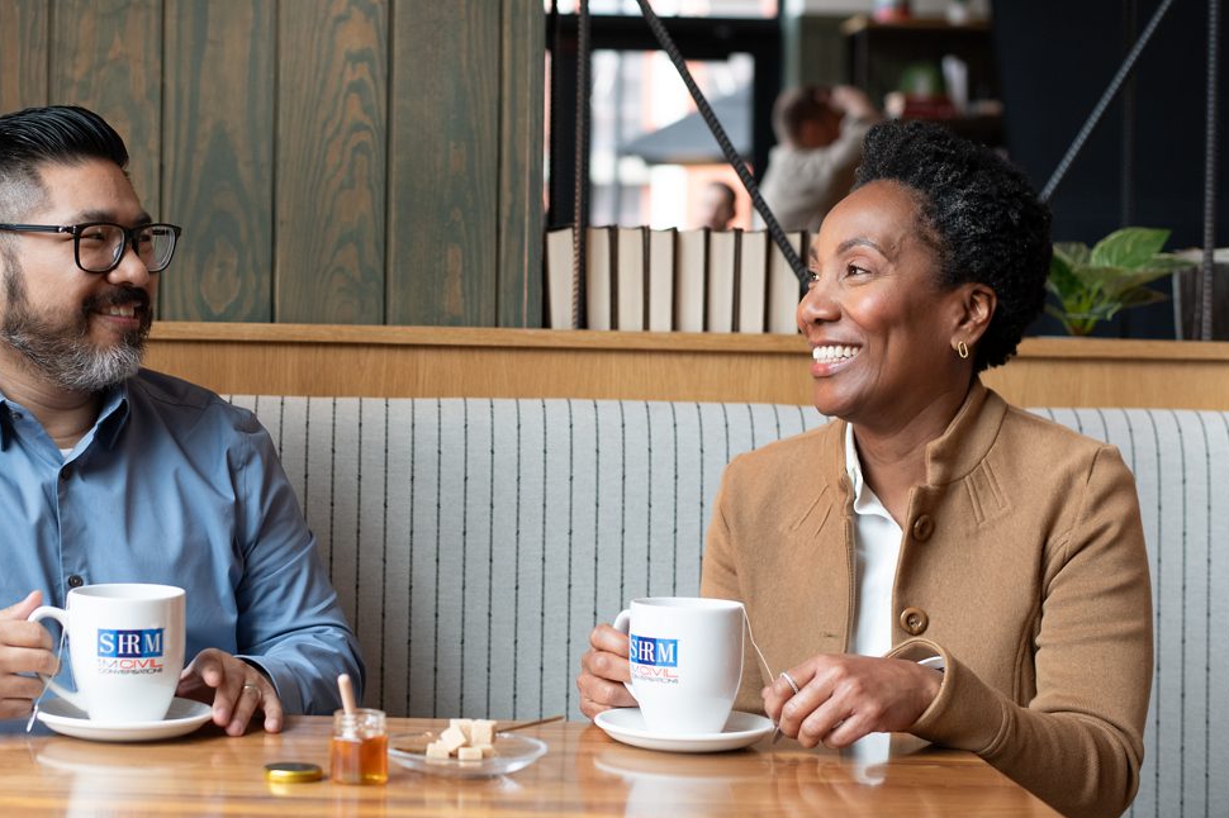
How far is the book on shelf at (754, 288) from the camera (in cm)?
224.6
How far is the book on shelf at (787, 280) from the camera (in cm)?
225.4
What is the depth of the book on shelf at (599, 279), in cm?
223.2
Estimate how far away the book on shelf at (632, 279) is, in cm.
223.0
